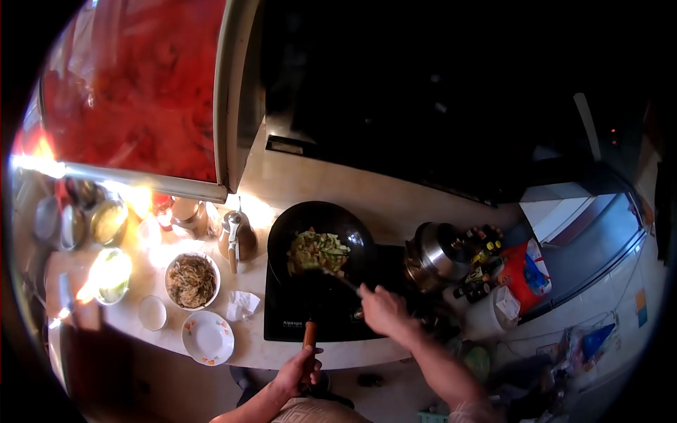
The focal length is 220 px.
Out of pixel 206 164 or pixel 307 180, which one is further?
pixel 307 180

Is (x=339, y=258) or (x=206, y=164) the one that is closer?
(x=206, y=164)

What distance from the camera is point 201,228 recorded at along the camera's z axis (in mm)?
617

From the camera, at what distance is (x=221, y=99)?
14.1 cm

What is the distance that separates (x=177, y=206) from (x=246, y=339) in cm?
47.0

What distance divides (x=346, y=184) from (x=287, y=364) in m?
0.555

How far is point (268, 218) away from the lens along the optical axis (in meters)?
0.783

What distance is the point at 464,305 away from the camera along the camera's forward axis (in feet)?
2.537

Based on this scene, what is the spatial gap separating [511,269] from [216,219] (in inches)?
44.59

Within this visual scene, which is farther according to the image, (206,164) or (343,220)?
(343,220)

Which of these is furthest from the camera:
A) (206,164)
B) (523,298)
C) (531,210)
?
(523,298)

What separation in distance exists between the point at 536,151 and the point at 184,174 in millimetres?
933

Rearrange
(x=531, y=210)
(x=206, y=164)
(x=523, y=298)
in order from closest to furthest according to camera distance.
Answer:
(x=206, y=164), (x=531, y=210), (x=523, y=298)

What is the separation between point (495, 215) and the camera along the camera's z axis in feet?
2.871

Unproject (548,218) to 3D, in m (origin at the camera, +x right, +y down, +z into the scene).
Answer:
(0.648, 0.021, 0.449)

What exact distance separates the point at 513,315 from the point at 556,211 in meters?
0.403

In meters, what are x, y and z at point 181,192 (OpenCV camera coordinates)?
(-0.209, -0.025, 0.224)

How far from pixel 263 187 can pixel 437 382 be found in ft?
2.416

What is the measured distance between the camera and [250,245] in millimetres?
660

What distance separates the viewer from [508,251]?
76.2 cm

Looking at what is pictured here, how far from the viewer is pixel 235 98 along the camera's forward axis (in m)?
0.156

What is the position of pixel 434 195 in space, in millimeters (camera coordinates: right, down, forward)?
(392, -67, 873)

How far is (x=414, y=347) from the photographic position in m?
0.315
